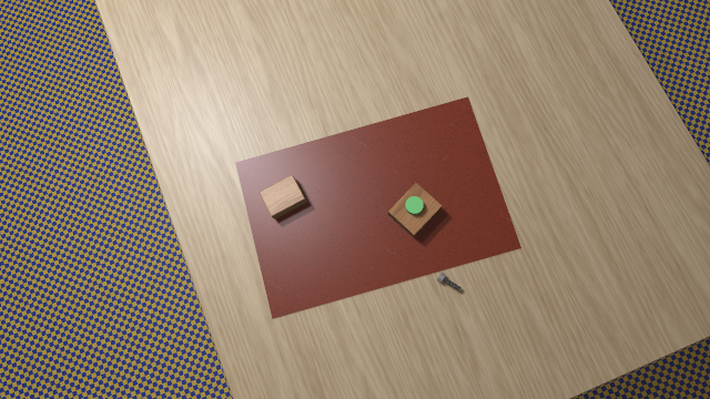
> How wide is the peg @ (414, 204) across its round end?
2.7 cm
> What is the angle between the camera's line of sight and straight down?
12 deg
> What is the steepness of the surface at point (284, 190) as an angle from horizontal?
0 deg
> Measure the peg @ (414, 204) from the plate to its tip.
1.1 cm
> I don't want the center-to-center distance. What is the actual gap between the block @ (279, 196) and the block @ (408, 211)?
13.3 cm
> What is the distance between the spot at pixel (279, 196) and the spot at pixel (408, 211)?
20.7 cm
